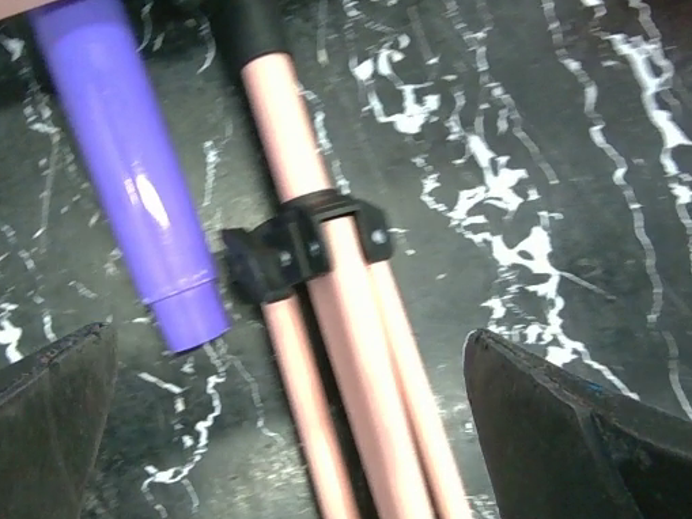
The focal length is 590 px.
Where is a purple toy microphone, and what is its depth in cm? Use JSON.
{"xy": [86, 38], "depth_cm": 20.5}
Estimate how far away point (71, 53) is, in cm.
20.6
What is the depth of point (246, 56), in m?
0.225
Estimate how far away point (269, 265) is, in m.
0.203
